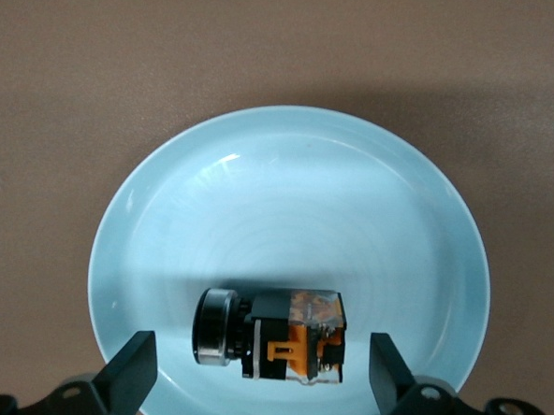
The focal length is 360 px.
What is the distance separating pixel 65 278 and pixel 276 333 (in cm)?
11.9

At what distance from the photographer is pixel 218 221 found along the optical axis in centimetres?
17.5

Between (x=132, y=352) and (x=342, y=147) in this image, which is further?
(x=342, y=147)

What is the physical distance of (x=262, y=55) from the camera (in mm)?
163

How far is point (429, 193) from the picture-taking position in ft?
0.525

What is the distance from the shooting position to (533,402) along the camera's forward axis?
193mm

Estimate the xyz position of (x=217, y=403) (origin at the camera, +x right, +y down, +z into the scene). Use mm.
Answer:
(-33, 108, 197)

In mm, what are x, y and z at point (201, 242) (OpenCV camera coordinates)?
(-37, 17, 178)

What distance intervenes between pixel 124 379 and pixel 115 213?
7.3 cm

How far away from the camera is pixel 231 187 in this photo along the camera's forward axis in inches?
6.71

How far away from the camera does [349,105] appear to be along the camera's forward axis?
0.165 m

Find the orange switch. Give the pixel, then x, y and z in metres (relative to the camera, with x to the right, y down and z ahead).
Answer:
(280,336), at (0.001, 0.054, 0.150)

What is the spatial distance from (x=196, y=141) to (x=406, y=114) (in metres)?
0.095

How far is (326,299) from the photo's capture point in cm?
16.8

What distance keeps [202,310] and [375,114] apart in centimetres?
11.7

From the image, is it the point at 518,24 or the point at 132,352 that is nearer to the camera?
the point at 132,352

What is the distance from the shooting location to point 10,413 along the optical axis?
9.8 cm

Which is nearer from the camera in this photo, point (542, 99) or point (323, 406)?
point (542, 99)
